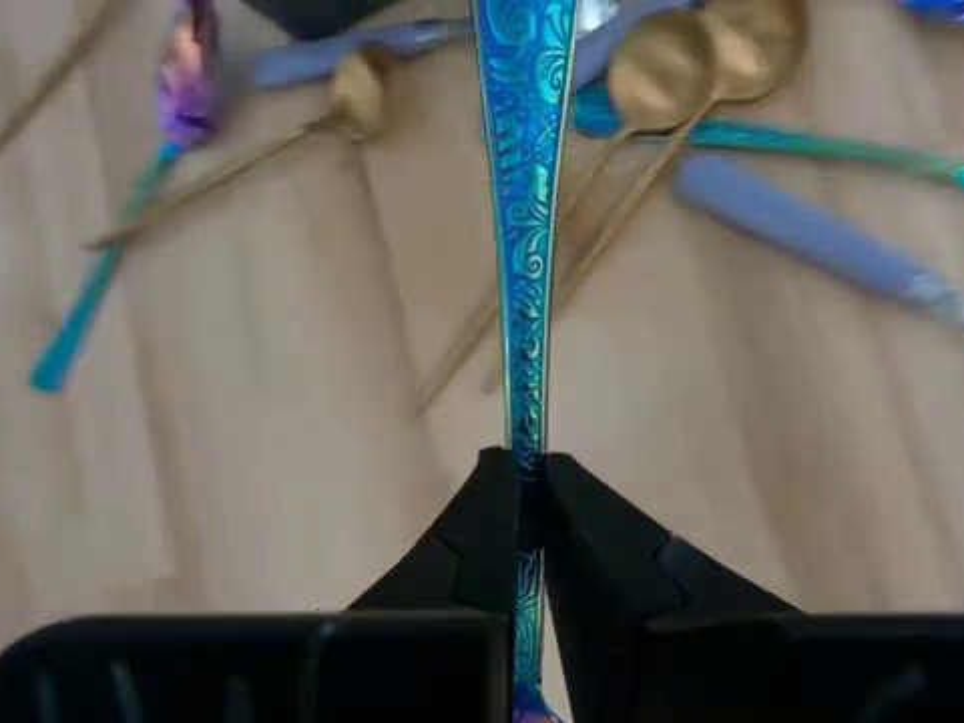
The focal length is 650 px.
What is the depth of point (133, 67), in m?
0.33
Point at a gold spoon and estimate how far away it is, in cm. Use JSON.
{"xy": [362, 79], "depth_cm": 26.7}
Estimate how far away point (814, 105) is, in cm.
23.0
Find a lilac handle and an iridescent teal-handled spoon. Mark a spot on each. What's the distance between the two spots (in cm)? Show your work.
Lilac handle: pixel (717, 187), depth ~ 23.2 cm
Iridescent teal-handled spoon: pixel (509, 41), depth ~ 9.1 cm
Offset across the image ~ 8.4 cm
Depth offset = 23.2 - 9.1 = 14.1 cm
Straight-line distance = sqrt(offset across the image**2 + depth offset**2) = sqrt(8.4**2 + 14.1**2) = 16.4 cm
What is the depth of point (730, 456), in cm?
23.0
